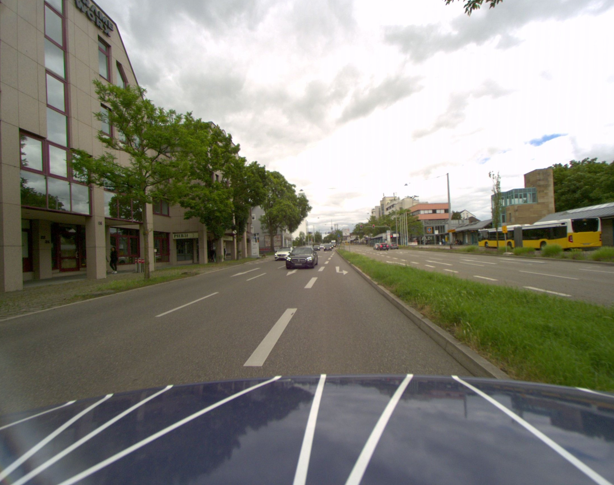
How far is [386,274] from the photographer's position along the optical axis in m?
9.69

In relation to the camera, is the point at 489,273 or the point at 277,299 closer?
the point at 277,299

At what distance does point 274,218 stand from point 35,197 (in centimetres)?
3481

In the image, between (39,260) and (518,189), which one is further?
(518,189)

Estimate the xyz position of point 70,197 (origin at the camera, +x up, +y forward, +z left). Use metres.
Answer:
(2.21, 13.57, 11.67)

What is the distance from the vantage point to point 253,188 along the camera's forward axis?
942 inches

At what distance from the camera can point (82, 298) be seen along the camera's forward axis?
29.2 feet

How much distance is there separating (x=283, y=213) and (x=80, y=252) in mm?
26813

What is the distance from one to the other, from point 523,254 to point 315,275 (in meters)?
18.2

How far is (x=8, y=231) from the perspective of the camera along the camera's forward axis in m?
11.0

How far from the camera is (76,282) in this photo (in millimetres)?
13929

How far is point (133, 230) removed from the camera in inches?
869

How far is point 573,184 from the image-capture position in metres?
46.0

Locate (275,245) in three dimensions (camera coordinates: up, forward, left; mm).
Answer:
(-786, 57044, 6743)

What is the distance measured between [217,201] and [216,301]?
13303 mm

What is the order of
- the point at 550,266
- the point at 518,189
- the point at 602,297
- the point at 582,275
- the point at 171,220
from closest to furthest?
the point at 602,297, the point at 582,275, the point at 550,266, the point at 171,220, the point at 518,189

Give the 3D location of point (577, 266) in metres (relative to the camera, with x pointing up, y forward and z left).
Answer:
(-1.36, 13.77, -15.65)

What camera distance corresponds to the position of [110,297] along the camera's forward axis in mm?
9315

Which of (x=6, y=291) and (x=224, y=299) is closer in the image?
(x=224, y=299)

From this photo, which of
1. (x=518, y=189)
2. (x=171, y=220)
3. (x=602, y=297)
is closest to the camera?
(x=602, y=297)

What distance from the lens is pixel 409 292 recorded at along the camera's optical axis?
6.49 m

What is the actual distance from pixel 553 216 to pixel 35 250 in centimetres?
5252

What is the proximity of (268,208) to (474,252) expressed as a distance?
1306 inches
